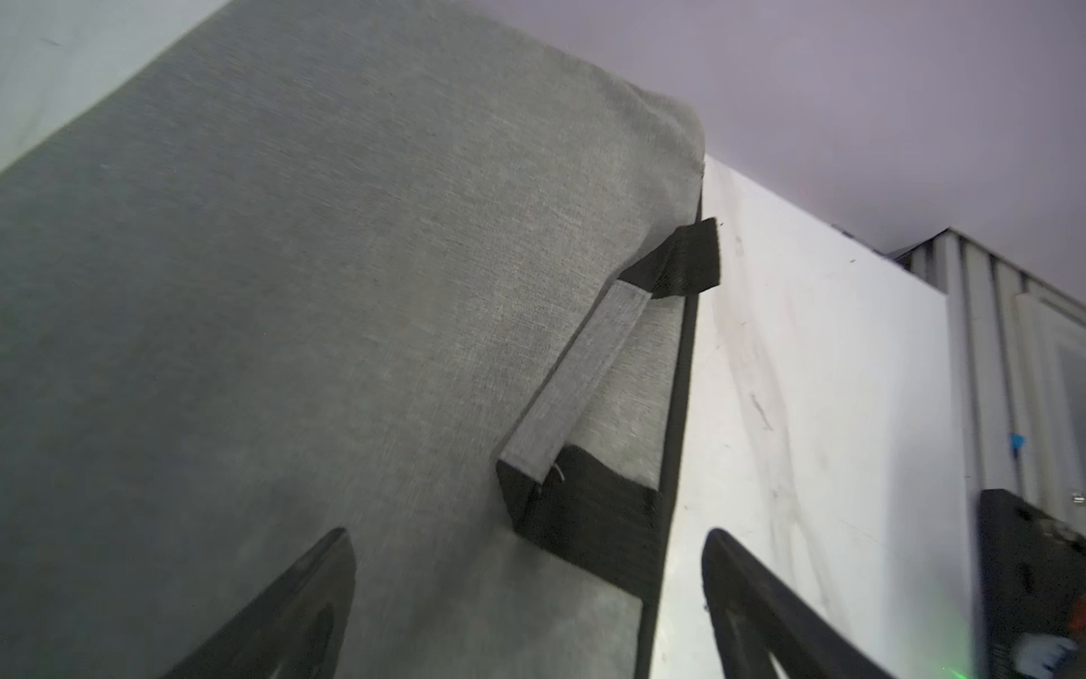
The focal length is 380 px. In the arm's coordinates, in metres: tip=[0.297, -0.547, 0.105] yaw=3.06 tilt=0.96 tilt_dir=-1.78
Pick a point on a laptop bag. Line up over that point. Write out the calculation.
Laptop bag: at (294, 294)
Spot straight below the gripper: (514, 549)
Offset right in the picture ≈ -0.091 m
Offset up in the picture ≈ 0.084 m
Picture right, in the arm's axes = (cos(yaw), sin(yaw)) = (cos(3.06), sin(3.06)) = (-0.997, 0.082)
Picture up, in the arm's axes = (-sin(yaw), cos(yaw)) = (-0.082, -0.997)
Move = offset right * picture right + offset up * picture up = -0.091 * (-0.997, 0.082) + 0.084 * (-0.082, -0.997) = (0.084, -0.091) m
Goal = tip + move = (0.297, -0.547) + (0.084, -0.091) = (0.381, -0.638) m
Distance to move = sqrt(0.084^2 + (-0.091)^2) = 0.124 m
Lined up before the move (within 0.02 m)? 0.124 >= 0.02, so no
